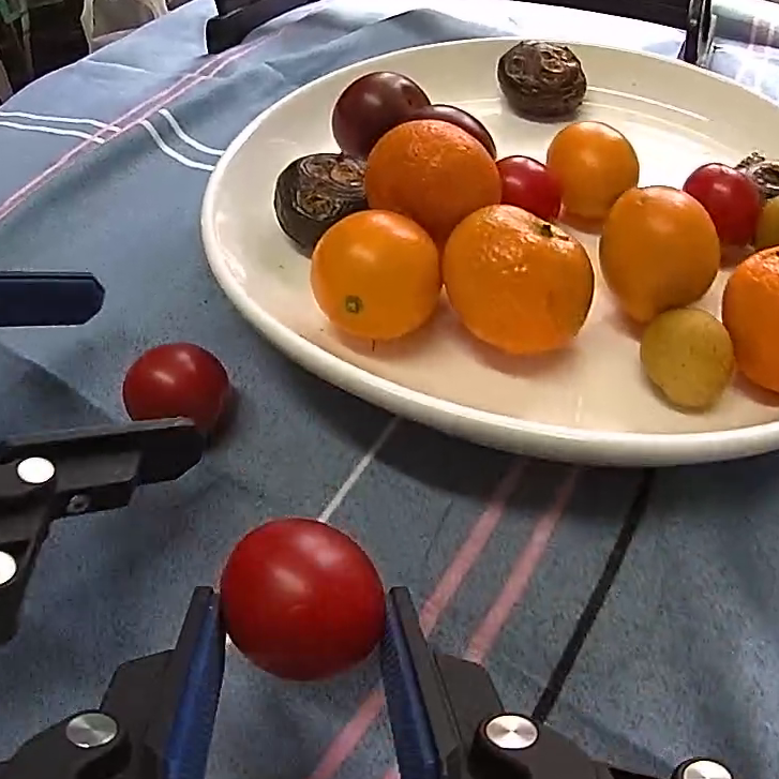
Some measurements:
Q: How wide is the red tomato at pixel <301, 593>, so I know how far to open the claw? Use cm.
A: 2.9 cm.
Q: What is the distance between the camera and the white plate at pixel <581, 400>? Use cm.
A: 16.8 cm.
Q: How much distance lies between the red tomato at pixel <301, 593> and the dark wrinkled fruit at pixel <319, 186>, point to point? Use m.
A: 0.150 m.
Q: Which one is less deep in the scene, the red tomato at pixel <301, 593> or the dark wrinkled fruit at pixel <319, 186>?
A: The red tomato.
